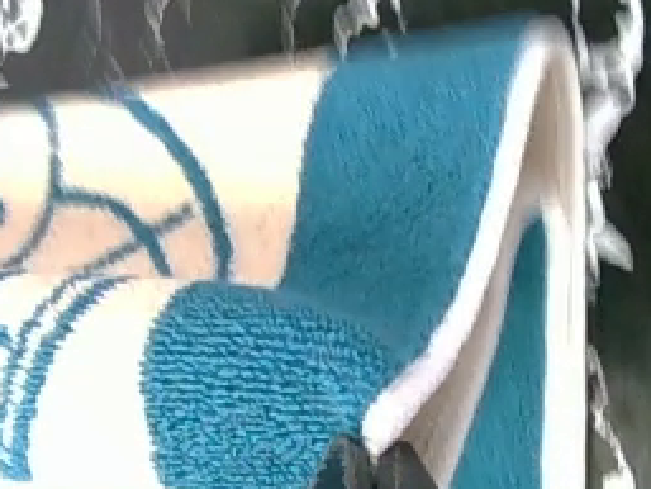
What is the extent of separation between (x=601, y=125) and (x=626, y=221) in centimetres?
2.3

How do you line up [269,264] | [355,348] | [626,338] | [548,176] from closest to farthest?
[355,348] < [269,264] < [548,176] < [626,338]

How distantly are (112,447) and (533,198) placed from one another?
0.094m

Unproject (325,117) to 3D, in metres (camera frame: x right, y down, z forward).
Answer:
(0.000, -0.023, 0.186)

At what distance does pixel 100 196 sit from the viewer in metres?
0.210

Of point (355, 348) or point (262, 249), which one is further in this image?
point (262, 249)

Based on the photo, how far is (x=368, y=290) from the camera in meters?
0.165

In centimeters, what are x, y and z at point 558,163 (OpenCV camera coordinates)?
(4.8, -1.7, 20.5)

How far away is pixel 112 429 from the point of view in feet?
0.514

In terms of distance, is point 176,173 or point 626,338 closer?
point 176,173

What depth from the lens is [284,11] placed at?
10.67 inches

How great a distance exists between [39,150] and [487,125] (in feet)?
0.341

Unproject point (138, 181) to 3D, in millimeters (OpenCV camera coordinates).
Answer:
(-38, -13, 207)

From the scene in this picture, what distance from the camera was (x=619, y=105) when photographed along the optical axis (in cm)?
22.6

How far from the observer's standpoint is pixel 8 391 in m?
0.163

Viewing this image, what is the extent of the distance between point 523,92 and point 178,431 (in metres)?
0.082

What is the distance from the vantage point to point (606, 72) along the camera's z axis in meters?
0.227

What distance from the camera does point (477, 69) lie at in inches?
6.96

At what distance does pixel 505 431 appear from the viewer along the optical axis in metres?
0.202

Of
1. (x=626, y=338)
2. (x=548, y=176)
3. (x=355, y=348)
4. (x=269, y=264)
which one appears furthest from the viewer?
(x=626, y=338)

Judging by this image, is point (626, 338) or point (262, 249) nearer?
point (262, 249)

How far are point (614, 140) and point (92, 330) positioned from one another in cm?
12.9

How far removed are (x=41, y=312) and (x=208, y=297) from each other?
0.029m
